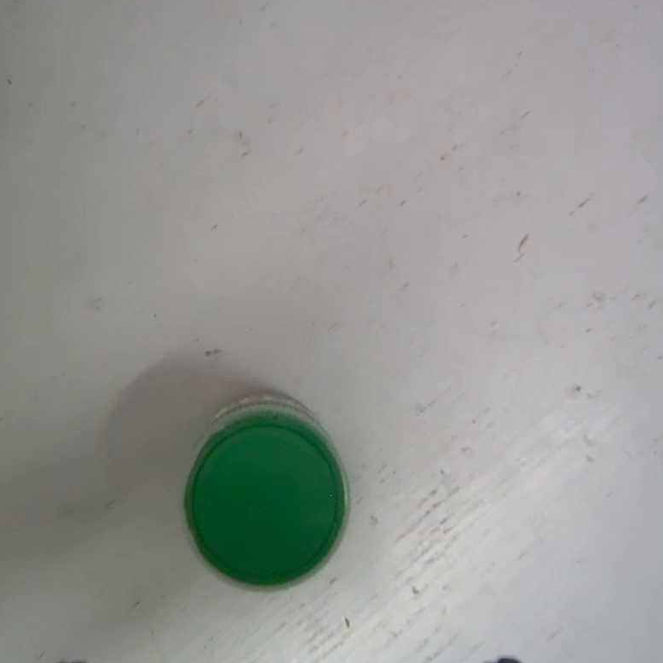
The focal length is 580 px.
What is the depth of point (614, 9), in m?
0.143
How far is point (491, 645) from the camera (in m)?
0.150
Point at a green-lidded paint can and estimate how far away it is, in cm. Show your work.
Location: (268, 481)
Edges: (195, 462), (344, 522)
Span in pixels = √((344 - 195)² + (522 - 462)²) = 161 px
Actual span ≈ 3.1 cm
Distance from the camera = focal length · actual span / span in pixels = 580 · 3.1 / 161 = 11.2 cm
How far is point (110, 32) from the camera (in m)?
0.138
